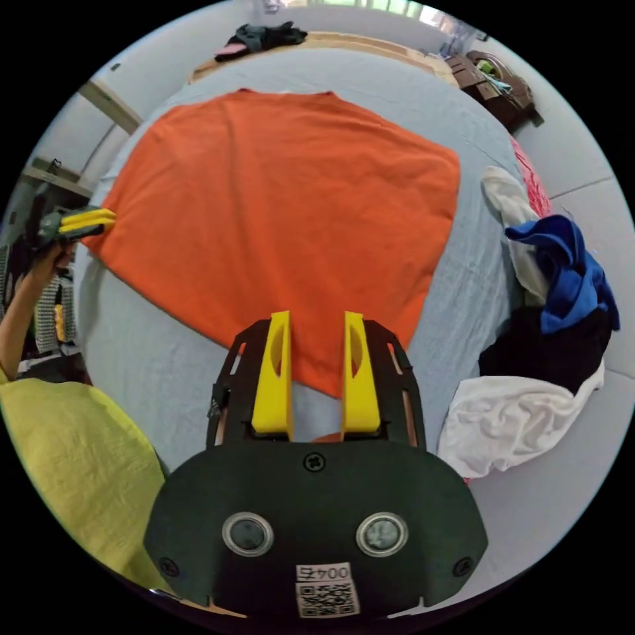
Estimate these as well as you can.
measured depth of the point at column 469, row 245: 22.7 cm.
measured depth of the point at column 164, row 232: 21.8 cm.
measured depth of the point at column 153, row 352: 23.5 cm.
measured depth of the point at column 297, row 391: 24.0 cm.
